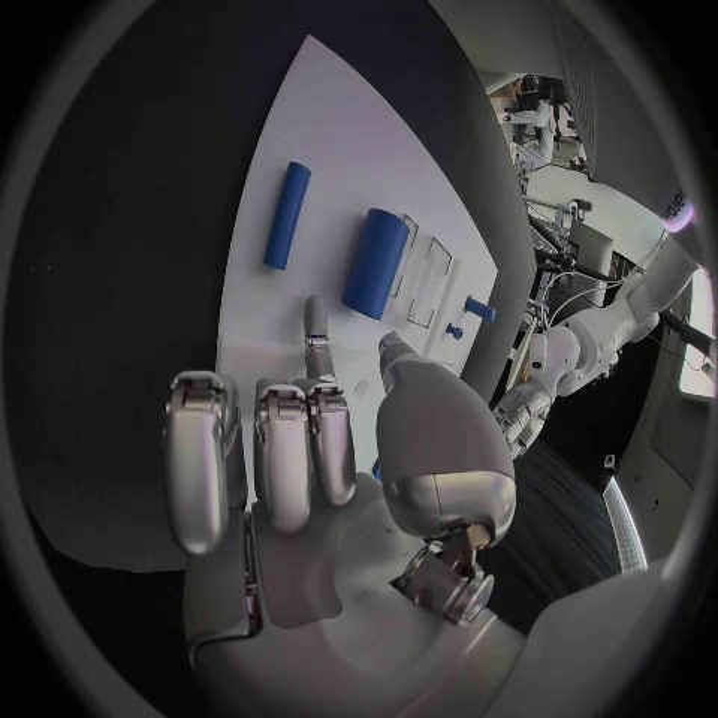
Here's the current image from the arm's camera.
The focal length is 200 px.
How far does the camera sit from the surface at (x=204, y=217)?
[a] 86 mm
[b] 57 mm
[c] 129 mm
a
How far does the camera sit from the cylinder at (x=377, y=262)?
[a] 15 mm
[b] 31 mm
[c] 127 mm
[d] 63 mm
c
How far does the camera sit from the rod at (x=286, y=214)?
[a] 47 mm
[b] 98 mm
b
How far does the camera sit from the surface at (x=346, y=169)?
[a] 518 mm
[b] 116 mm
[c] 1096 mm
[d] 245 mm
b
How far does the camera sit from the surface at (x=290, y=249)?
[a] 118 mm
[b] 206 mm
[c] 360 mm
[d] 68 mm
a
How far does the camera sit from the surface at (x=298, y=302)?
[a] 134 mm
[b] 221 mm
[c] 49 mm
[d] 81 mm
a
